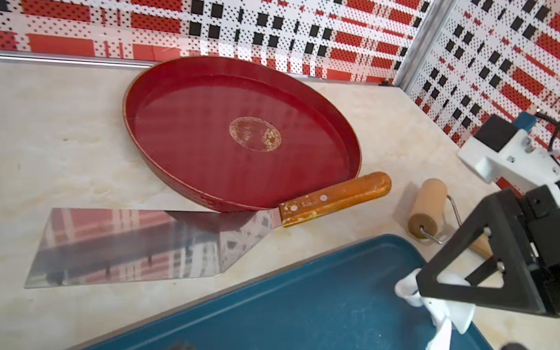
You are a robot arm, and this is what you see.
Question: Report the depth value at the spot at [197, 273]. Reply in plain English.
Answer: The range from the camera to the spot at [197, 273] is 0.297 meters.

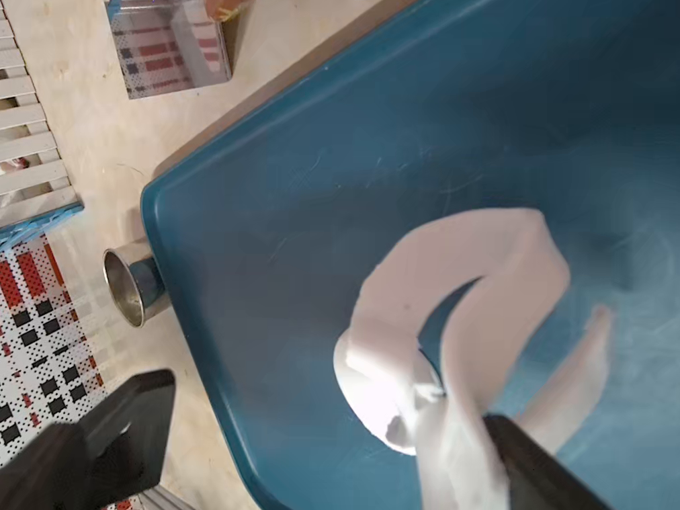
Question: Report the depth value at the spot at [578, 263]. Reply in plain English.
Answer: The range from the camera to the spot at [578, 263] is 0.161 meters.

